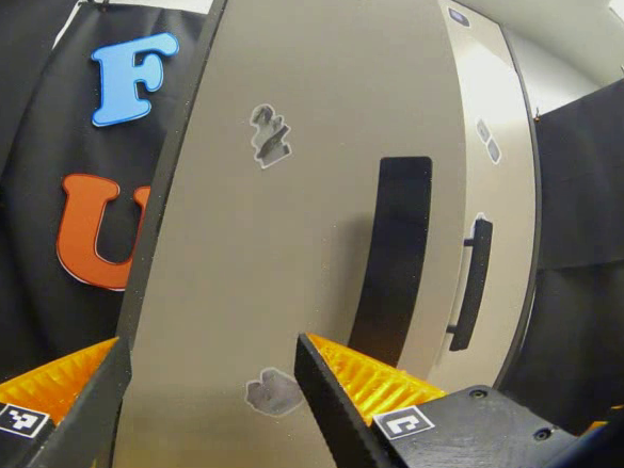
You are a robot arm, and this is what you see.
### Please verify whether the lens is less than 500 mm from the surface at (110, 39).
No

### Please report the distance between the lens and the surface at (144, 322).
It's 271 mm away.

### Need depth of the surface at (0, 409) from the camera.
Its depth is about 53 mm.

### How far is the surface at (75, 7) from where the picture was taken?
Depth: 712 mm.

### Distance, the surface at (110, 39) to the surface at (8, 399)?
I'd say 1169 mm.

